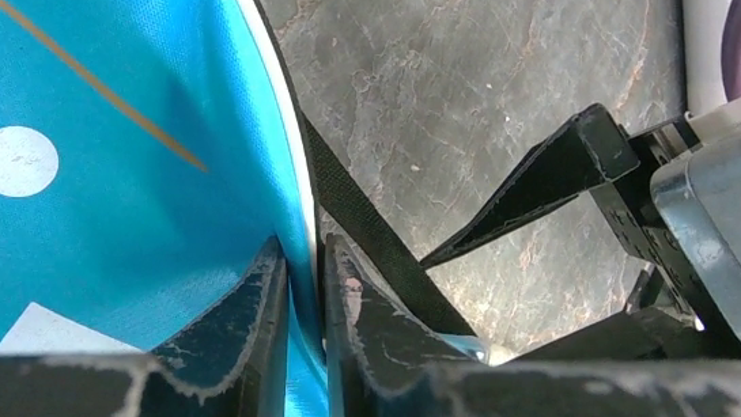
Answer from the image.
Q: My fingers vs the blue cover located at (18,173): how far apart, left to right? A rough figure will do.
A: left 78 mm
Q: How much reach is still needed along the approach axis to get level with the black strap located at (346,203)? A rough figure will do.
A: 76 mm
Q: Based on this wrist cam shot, is the black strap located at (346,203) left of where the TCP is now?
A: no
